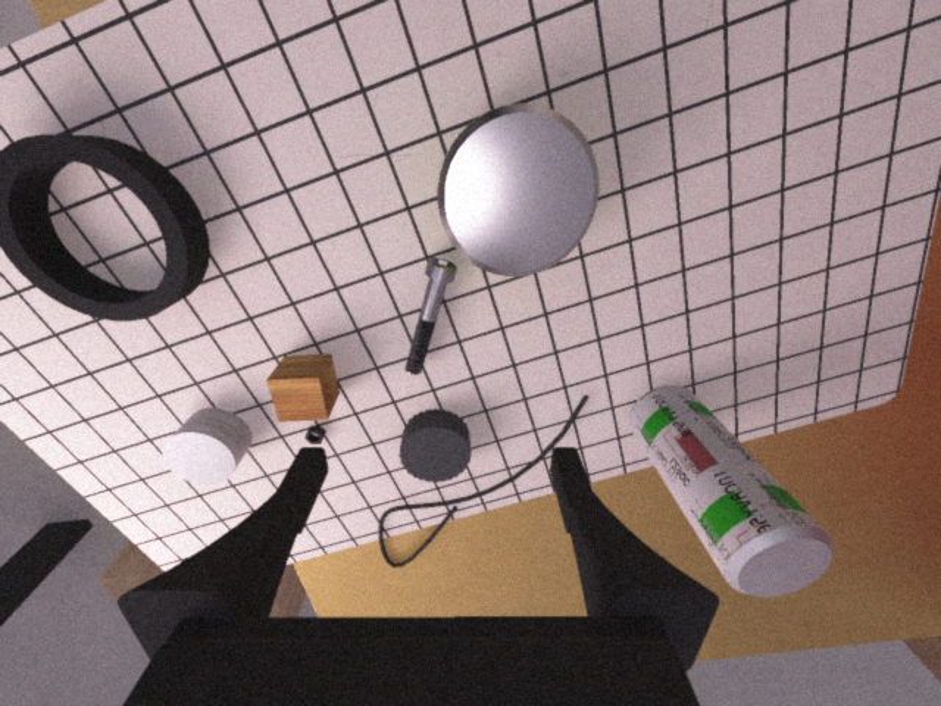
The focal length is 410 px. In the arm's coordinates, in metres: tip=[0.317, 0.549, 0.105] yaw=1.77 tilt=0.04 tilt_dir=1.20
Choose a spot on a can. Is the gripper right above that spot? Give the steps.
Can: pixel (518, 190)
Going straight down, the gripper lands at: (443, 318)
Error right in the picture: about 0.041 m
Error up in the picture: about 0.085 m
Picture right, in the arm's axes = (cos(yaw), sin(yaw)) = (cos(1.77), sin(1.77)) = (-0.198, 0.980)
Picture up, in the arm's axes = (-sin(yaw), cos(yaw)) = (-0.980, -0.198)
Move = error right * picture right + error up * picture up = 0.041 * (-0.198, 0.980) + 0.085 * (-0.980, -0.198) = (-0.091, 0.023) m
Goal = tip + move = (0.317, 0.549) + (-0.091, 0.023) = (0.226, 0.572) m
Length of the move = sqrt((-0.091)^2 + 0.023^2) = 0.094 m
Lined up (within 0.02 m)? 0.094 >= 0.02, so no
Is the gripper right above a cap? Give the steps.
Cap: pixel (435, 446)
Going straight down, the gripper lands at: (443, 318)
Error right in the picture: about -0.007 m
Error up in the picture: about -0.091 m
Picture right, in the arm's axes = (cos(yaw), sin(yaw)) = (cos(1.77), sin(1.77)) = (-0.198, 0.980)
Picture up, in the arm's axes = (-sin(yaw), cos(yaw)) = (-0.980, -0.198)
Move = error right * picture right + error up * picture up = -0.007 * (-0.198, 0.980) + (-0.091) * (-0.980, -0.198) = (0.091, 0.011) m
Goal = tip + move = (0.317, 0.549) + (0.091, 0.011) = (0.408, 0.560) m
Length of the move = sqrt(0.091^2 + 0.011^2) = 0.092 m
Lined up (within 0.02 m)? 0.092 >= 0.02, so no
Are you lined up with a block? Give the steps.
Block: pixel (303, 387)
Going straight down, the gripper lands at: (443, 318)
Error right in the picture: about -0.089 m
Error up in the picture: about -0.033 m
Picture right, in the arm's axes = (cos(yaw), sin(yaw)) = (cos(1.77), sin(1.77)) = (-0.198, 0.980)
Picture up, in the arm's axes = (-sin(yaw), cos(yaw)) = (-0.980, -0.198)
Move = error right * picture right + error up * picture up = -0.089 * (-0.198, 0.980) + (-0.033) * (-0.980, -0.198) = (0.050, -0.081) m
Goal = tip + move = (0.317, 0.549) + (0.050, -0.081) = (0.367, 0.468) m
Length of the move = sqrt(0.050^2 + (-0.081)^2) = 0.095 m
Lined up (within 0.02 m)? 0.095 >= 0.02, so no
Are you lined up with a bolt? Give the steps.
Bolt: pixel (430, 311)
Going straight down, the gripper lands at: (443, 318)
Error right in the picture: about -0.008 m
Error up in the picture: about 0.012 m
Picture right, in the arm's axes = (cos(yaw), sin(yaw)) = (cos(1.77), sin(1.77)) = (-0.198, 0.980)
Picture up, in the arm's axes = (-sin(yaw), cos(yaw)) = (-0.980, -0.198)
Move = error right * picture right + error up * picture up = -0.008 * (-0.198, 0.980) + 0.012 * (-0.980, -0.198) = (-0.010, -0.010) m
Goal = tip + move = (0.317, 0.549) + (-0.010, -0.010) = (0.307, 0.539) m
Length of the move = sqrt((-0.010)^2 + (-0.010)^2) = 0.014 m
Lined up (within 0.02 m)? 0.014 < 0.02, so yes
